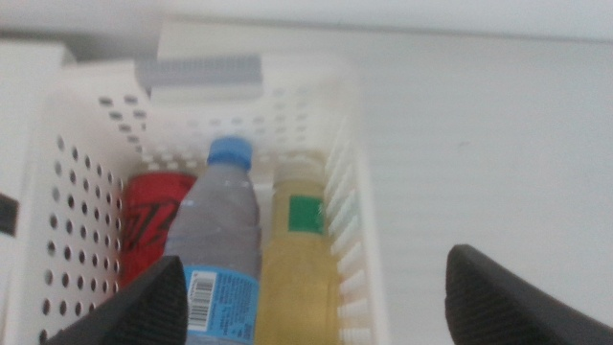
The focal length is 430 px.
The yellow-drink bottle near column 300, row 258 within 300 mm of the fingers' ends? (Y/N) Y.
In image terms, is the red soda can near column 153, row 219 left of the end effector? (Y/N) Y.
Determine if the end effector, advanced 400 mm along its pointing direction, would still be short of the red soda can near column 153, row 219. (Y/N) N.
